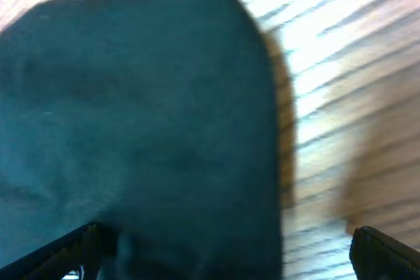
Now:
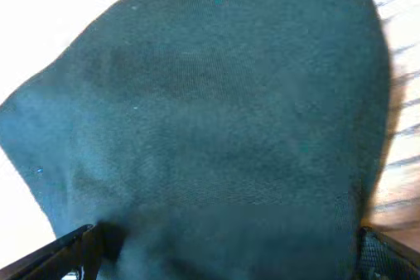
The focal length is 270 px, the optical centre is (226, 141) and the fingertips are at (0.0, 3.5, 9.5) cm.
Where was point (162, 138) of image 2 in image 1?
[78, 141]
